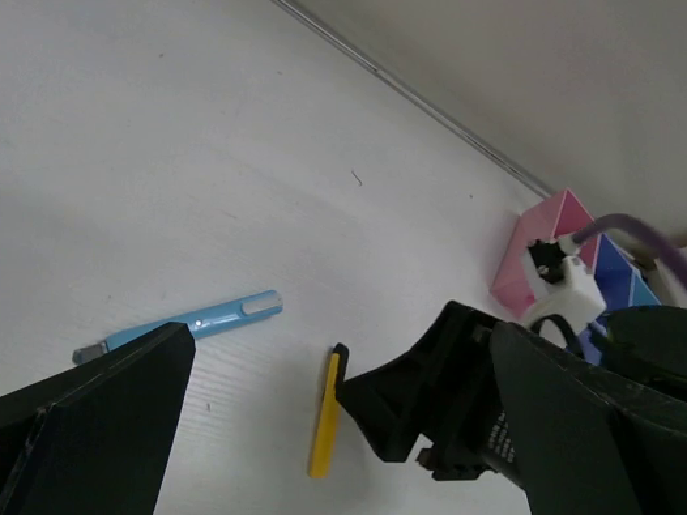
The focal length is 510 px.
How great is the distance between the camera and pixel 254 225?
411mm

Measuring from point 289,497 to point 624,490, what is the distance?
301mm

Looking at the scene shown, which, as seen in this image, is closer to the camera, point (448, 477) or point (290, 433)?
point (448, 477)

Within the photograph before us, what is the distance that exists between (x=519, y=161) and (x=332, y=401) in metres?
0.526

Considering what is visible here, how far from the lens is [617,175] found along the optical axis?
2.474 feet

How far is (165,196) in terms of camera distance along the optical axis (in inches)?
14.75

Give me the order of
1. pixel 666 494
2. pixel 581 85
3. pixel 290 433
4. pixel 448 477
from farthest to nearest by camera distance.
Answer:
pixel 581 85 → pixel 290 433 → pixel 448 477 → pixel 666 494

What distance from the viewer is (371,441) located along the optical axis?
298 millimetres

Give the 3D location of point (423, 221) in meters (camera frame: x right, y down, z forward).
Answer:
(0.086, -0.038, 0.545)

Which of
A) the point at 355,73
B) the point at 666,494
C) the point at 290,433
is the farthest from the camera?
the point at 355,73

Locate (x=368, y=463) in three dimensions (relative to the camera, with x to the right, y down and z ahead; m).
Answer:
(0.019, 0.156, 0.381)

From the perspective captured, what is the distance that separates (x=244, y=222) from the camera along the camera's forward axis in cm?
40.7

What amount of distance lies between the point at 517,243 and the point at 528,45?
23.4 cm

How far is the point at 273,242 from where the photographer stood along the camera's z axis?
416 millimetres

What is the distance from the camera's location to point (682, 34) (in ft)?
1.856

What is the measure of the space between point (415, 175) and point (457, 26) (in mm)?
186

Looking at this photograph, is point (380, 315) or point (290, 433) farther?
point (380, 315)

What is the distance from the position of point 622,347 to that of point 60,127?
0.359m

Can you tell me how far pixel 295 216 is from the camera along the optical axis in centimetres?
44.1

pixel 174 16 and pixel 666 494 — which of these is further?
pixel 174 16

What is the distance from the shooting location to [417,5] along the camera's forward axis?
0.583 metres

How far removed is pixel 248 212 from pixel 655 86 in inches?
21.08

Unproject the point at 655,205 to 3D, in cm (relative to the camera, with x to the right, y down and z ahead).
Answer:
(49.6, -8.2, 79.6)
